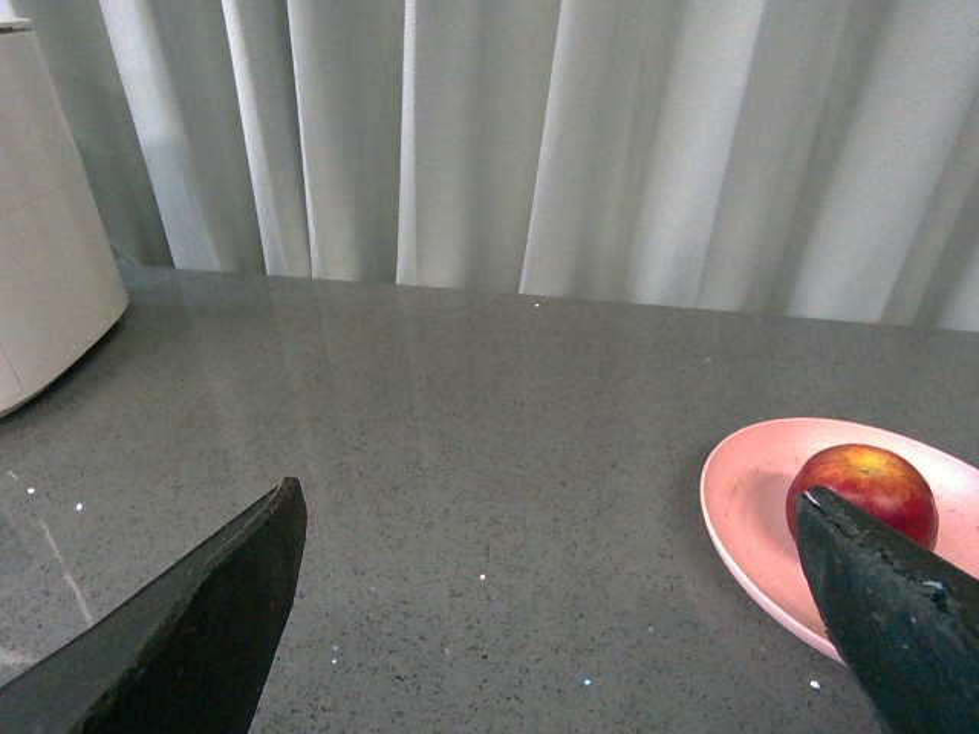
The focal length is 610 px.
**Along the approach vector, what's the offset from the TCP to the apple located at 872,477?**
Still 203 mm.

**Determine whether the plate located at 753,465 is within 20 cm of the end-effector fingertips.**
No

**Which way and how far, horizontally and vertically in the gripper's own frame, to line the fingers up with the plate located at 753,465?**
The gripper should go 194 mm to the right and 222 mm down.

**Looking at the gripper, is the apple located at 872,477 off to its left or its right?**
Right, no doubt.

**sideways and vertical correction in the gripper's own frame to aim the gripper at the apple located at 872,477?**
Aligning the claw with the apple located at 872,477 in the gripper's frame takes 220 mm to the right and 163 mm down.

